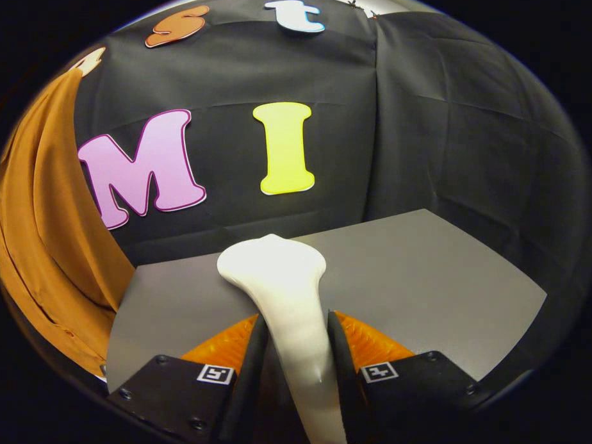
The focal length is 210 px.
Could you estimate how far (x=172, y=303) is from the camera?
0.180 metres

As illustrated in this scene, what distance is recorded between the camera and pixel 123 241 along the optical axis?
49.7 centimetres

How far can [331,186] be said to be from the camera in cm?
70.8

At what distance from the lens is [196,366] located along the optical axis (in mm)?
63

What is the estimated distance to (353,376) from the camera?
0.213ft

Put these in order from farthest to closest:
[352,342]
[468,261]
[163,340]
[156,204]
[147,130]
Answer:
[156,204] > [147,130] > [468,261] > [163,340] > [352,342]

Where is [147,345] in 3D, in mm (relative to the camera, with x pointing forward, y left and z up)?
(126, 145, -134)

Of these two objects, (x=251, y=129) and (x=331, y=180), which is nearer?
(x=251, y=129)

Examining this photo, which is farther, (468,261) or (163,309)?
(468,261)

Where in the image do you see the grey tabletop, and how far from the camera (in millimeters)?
(435, 279), 183 millimeters

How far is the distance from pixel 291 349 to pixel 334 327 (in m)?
0.033

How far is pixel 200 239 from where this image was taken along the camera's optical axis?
0.612 metres

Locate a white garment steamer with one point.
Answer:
(288, 291)

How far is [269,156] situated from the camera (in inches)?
22.73

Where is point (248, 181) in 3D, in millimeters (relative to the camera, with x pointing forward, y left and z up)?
(591, 137, 135)

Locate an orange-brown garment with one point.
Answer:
(47,233)

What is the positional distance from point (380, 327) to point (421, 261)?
11.3cm

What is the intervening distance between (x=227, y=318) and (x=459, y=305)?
0.228 meters

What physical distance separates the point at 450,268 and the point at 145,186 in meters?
0.687

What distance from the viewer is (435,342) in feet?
0.383
